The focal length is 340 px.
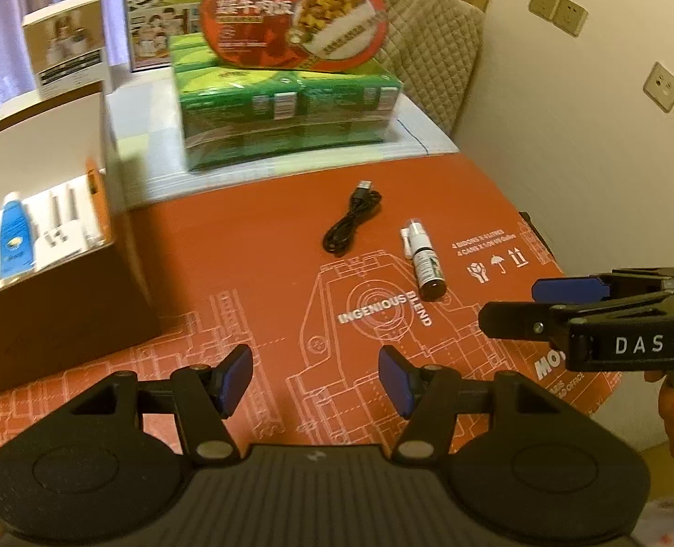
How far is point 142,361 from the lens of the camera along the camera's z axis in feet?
0.772

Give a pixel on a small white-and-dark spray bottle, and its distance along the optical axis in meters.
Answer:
[422, 261], 0.318 meters

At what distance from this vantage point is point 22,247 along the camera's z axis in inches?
9.07

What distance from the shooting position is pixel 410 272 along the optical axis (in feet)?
1.102

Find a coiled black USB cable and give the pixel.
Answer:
(352,223)

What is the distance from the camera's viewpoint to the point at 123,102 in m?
0.424

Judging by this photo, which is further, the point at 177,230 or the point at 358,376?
the point at 177,230

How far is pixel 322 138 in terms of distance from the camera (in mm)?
400

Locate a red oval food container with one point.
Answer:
(293, 19)

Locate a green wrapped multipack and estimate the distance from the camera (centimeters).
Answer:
[289, 114], 34.8 centimeters

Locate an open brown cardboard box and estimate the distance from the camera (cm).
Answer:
(54, 298), 15.2 cm

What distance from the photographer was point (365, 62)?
35.8 centimetres

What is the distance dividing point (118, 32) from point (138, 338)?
22.40 inches

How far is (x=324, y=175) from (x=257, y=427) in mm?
287

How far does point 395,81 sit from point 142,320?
385 mm

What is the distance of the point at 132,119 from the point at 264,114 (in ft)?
0.777

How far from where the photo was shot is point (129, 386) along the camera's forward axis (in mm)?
78

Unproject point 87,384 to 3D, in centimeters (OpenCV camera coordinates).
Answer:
(-19.7, 9.1, 21.1)

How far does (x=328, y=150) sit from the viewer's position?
16.54 inches

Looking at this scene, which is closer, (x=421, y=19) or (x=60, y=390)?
(x=60, y=390)

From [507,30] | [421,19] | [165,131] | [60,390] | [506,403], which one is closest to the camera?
[506,403]

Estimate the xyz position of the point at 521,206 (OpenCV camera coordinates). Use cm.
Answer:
(56.2, -19.9, 92.2)
